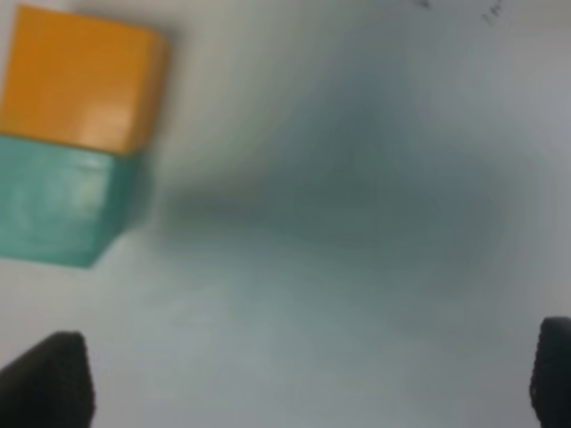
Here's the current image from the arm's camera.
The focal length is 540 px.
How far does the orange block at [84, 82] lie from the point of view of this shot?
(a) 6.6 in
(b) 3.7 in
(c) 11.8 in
a
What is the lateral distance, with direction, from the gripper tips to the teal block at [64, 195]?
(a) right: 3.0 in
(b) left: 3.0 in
b
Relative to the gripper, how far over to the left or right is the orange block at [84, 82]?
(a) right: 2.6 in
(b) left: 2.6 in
b
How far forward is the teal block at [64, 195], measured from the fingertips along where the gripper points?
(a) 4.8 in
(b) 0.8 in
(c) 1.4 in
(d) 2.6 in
d
